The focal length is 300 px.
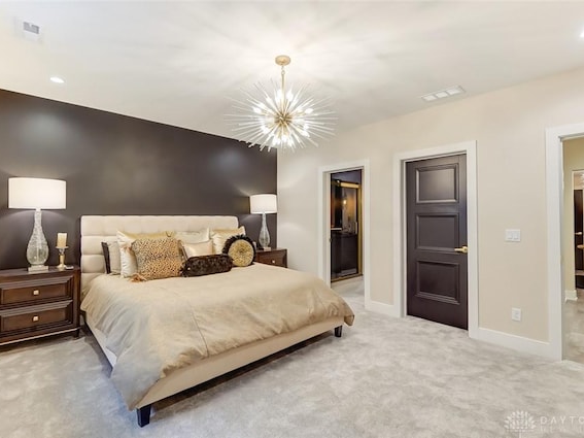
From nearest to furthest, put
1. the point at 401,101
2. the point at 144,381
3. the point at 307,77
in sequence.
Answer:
the point at 144,381, the point at 307,77, the point at 401,101

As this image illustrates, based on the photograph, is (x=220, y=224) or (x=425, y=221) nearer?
(x=425, y=221)

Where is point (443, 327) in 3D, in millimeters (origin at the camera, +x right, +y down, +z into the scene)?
(1783, 1275, 3540)

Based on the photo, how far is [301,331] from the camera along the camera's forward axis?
111 inches

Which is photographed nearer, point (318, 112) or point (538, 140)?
point (538, 140)

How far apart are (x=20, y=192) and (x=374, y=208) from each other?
13.1 feet

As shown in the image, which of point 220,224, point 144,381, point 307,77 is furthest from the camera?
point 220,224

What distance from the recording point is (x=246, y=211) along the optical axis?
5.18m

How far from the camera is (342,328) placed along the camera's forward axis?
340cm

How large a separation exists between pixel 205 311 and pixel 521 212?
3113 mm

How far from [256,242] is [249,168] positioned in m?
1.30

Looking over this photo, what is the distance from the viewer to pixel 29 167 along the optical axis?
321 centimetres

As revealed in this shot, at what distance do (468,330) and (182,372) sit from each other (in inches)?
119

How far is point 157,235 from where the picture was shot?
354 cm

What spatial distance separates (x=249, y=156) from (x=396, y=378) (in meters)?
4.00

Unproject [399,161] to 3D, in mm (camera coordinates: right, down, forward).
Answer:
(1398, -754, 3919)

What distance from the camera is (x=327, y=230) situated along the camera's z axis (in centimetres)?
488

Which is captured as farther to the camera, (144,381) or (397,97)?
(397,97)

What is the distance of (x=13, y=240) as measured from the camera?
3.10m

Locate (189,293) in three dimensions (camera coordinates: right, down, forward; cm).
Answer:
(-83, 60, 239)

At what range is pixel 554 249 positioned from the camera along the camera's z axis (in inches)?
109

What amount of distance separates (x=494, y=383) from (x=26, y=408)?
3.34m

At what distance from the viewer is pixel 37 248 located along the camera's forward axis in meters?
3.01
